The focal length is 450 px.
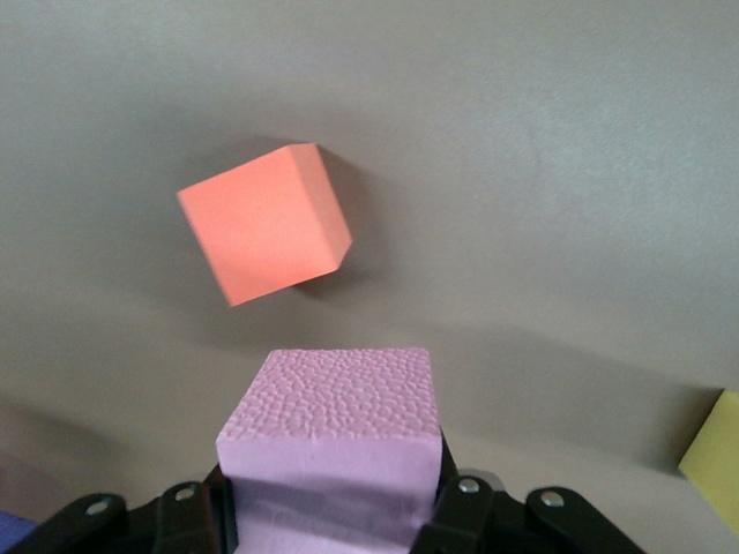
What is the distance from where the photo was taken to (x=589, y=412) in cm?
29.1

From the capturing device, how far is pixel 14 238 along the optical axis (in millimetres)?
291

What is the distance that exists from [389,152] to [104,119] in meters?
0.170

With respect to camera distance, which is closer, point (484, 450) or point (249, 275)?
point (249, 275)

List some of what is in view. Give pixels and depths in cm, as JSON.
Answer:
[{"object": "pink cube", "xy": [331, 429], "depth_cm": 12.1}]

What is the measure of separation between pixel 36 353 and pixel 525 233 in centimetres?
34.5

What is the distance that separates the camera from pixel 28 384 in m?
0.326

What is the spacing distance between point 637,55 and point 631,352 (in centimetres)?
16.9

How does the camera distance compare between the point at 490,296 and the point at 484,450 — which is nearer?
the point at 490,296

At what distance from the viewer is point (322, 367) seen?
15.6cm

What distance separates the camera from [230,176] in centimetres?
20.6

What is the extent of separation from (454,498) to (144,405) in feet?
0.936

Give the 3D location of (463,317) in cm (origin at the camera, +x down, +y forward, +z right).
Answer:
(2.4, 27.9, 5.7)

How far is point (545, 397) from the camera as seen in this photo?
29.1 cm

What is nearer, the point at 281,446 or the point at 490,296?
the point at 281,446

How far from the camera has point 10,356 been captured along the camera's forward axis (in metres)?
0.320

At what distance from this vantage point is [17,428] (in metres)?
0.340

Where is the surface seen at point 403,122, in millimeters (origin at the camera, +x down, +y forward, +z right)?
(-86, 247, 17)
